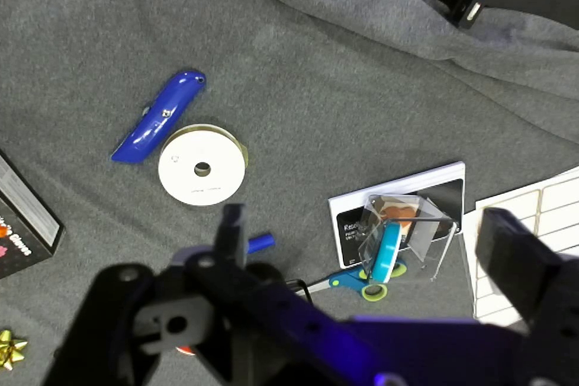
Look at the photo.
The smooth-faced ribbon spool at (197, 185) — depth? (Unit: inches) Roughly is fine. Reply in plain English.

From the viewpoint of this photo, the smooth-faced ribbon spool at (197, 185) is 21 inches away.

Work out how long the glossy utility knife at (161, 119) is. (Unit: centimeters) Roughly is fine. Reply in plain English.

Lengthwise, the glossy utility knife at (161, 119) comes in at around 14 centimeters.

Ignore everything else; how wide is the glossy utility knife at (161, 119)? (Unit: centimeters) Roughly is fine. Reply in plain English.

The width of the glossy utility knife at (161, 119) is 3 centimeters.

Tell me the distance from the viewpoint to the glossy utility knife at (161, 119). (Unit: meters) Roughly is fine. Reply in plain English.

The glossy utility knife at (161, 119) sits 0.49 meters from the camera.

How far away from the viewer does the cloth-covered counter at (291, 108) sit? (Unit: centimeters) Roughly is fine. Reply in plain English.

In this image, the depth of the cloth-covered counter at (291, 108) is roughly 53 centimeters.

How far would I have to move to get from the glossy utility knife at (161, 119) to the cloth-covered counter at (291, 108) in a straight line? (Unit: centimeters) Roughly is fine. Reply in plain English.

The glossy utility knife at (161, 119) and the cloth-covered counter at (291, 108) sit about 15 centimeters from each other.

